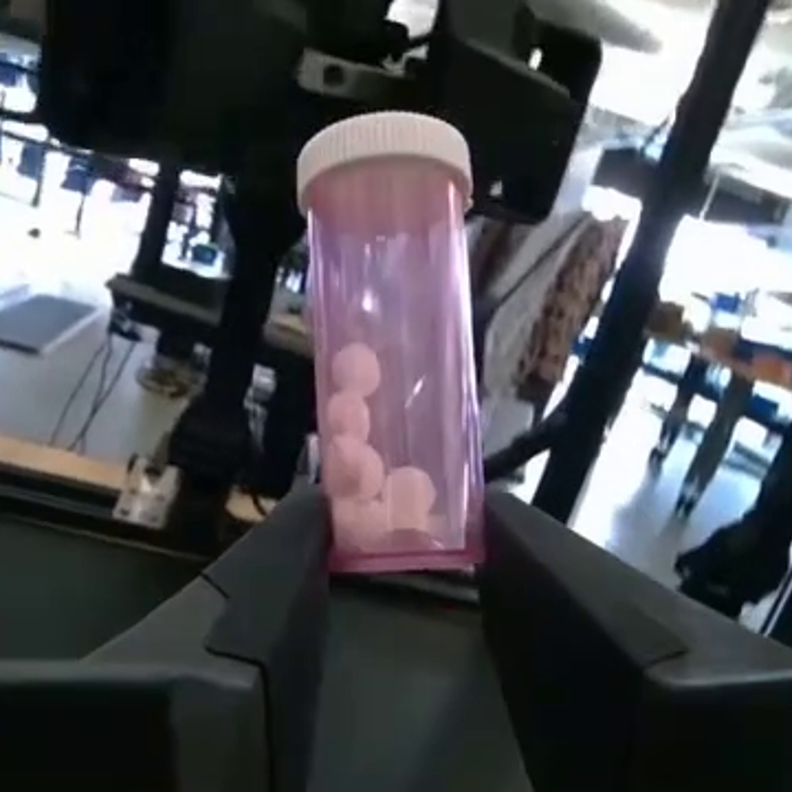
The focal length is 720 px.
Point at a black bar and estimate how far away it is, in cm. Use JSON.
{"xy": [614, 359], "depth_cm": 71.2}
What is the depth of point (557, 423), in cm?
73.2
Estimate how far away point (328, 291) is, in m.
0.105
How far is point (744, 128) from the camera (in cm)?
476.1
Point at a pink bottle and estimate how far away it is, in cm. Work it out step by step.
Position in the image: (383, 163)
Edge pixels: (381, 113), (400, 570)
Size in the image = √((400 - 381)² + (570 - 113)²) = 457 px
Actual size ≈ 6.7 cm
Depth = focal length · actual size / size in the image = 720 · 6.7 / 457 = 10.6 cm
